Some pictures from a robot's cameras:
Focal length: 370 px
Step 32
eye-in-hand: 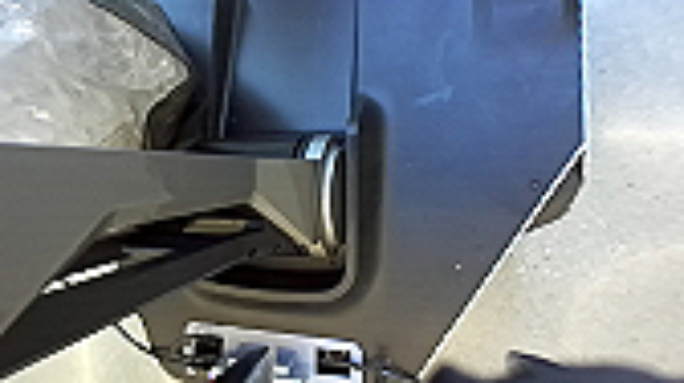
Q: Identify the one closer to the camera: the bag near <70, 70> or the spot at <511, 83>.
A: the bag near <70, 70>
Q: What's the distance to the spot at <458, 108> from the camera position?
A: about 37.6 cm
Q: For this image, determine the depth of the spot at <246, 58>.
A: about 46.4 cm
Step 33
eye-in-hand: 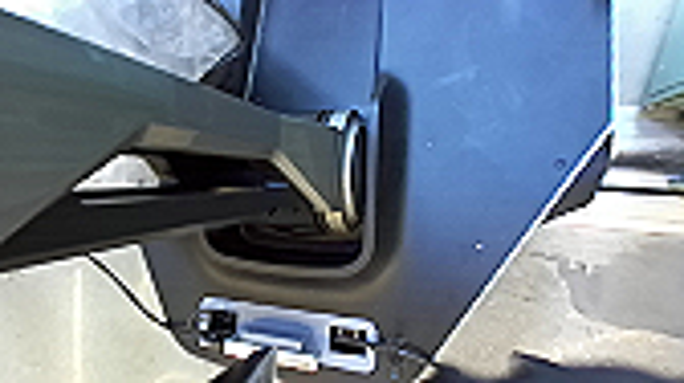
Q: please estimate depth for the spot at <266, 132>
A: about 24.7 cm
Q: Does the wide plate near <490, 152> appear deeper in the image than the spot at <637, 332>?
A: no
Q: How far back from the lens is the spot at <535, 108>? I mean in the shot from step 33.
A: about 36.4 cm
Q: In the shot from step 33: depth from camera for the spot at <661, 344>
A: about 56.3 cm
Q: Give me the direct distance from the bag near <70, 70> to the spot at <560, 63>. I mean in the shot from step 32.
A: about 41.2 cm
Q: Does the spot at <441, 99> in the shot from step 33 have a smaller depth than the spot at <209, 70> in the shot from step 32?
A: yes
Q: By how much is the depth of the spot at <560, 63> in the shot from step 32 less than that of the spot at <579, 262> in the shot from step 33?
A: 25.7 cm
